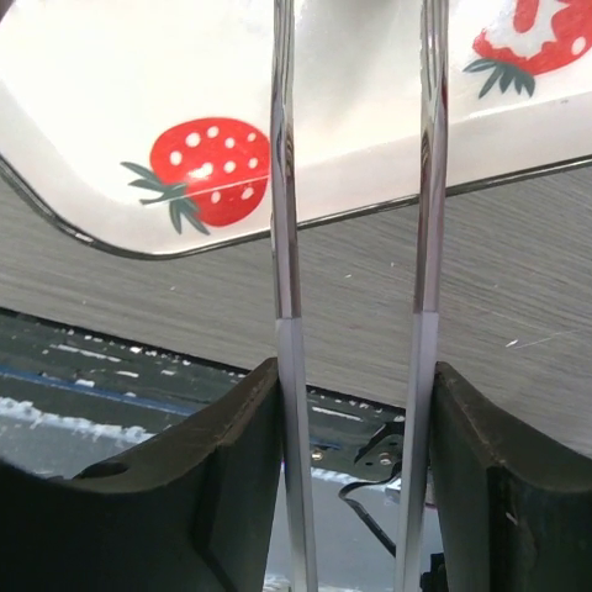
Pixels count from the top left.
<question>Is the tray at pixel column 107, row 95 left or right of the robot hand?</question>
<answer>left</answer>
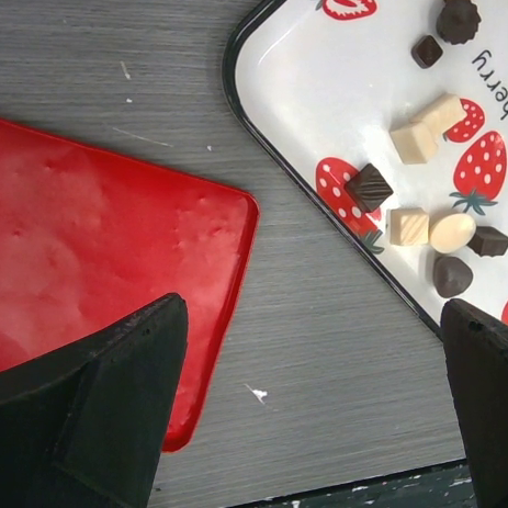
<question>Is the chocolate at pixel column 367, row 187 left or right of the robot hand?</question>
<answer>right</answer>
